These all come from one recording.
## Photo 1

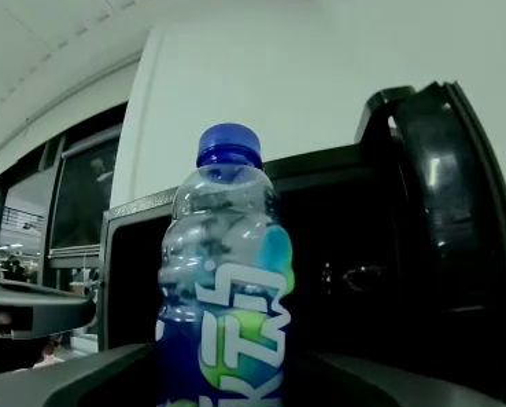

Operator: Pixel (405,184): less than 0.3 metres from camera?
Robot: Yes
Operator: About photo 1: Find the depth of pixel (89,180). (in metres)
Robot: 1.137 metres
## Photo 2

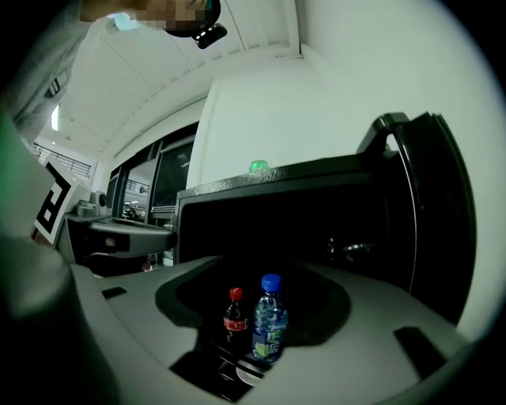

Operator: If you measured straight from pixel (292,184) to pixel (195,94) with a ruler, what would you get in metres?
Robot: 1.978 metres
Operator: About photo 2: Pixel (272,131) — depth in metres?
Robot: 0.651 metres
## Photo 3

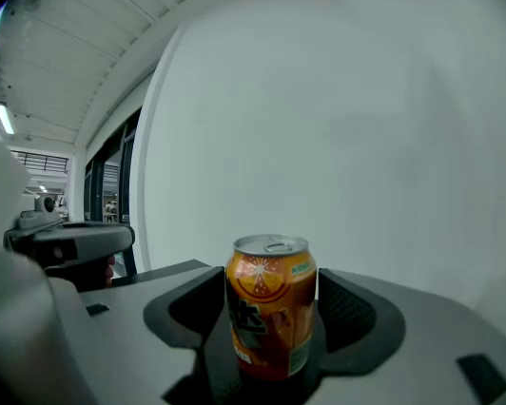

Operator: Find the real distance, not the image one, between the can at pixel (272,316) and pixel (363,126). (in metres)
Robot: 0.361 metres
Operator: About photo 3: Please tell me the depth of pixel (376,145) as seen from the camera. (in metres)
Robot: 0.224 metres
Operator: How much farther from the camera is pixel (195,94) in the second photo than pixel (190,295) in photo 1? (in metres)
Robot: 1.162 metres
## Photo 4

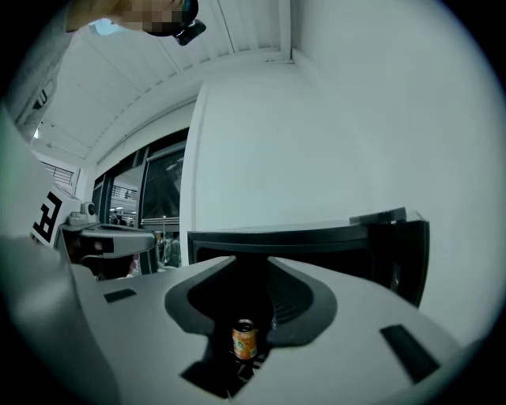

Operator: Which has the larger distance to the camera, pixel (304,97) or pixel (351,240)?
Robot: Pixel (304,97)
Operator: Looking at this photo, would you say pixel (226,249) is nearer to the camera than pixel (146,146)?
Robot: Yes
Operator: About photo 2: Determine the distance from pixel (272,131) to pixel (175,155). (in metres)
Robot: 1.218 metres
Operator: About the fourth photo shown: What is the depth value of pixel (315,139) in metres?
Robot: 0.629 metres
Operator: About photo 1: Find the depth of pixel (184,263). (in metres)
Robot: 0.076 metres
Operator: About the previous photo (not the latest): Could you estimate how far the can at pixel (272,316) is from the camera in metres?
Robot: 0.080 metres
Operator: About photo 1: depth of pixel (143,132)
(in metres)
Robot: 0.830 metres
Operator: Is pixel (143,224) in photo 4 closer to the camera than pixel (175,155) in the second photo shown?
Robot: Yes
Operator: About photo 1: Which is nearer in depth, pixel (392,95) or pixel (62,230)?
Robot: Pixel (392,95)
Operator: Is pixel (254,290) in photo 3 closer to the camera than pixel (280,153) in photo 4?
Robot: Yes
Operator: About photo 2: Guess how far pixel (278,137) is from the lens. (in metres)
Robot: 0.630 metres
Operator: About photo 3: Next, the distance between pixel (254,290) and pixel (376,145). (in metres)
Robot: 0.338 metres
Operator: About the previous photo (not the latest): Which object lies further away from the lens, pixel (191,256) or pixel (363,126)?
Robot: Pixel (191,256)
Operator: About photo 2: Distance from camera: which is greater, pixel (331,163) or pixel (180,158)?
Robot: Pixel (180,158)
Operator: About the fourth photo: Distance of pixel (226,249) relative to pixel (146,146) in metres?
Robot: 1.891 metres
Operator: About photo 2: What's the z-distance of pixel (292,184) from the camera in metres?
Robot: 0.125 metres
